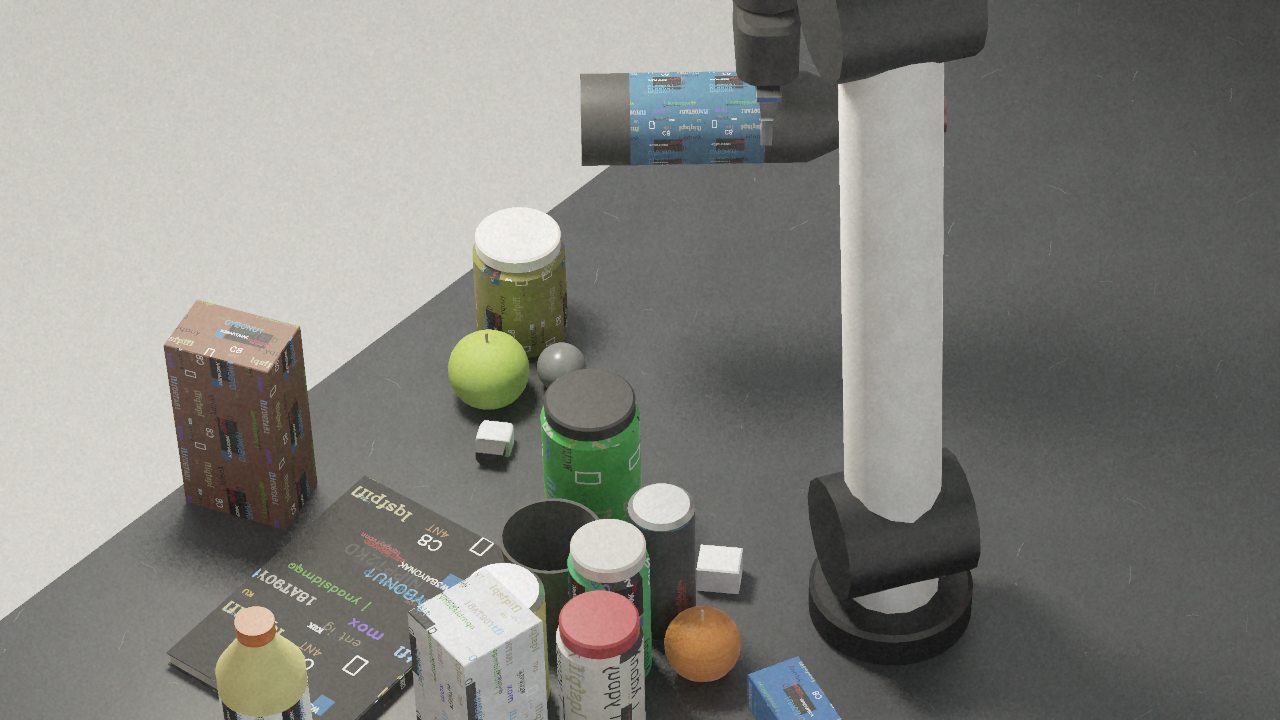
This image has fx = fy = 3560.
The box located at [241, 413] appears at a camera distance of 2.90m.
The scene depth at the block located at [719, 569] is 2.89m.
The nearer to the camera, of the spot at pixel [138, 671] and the spot at pixel [406, 74], is the spot at pixel [138, 671].
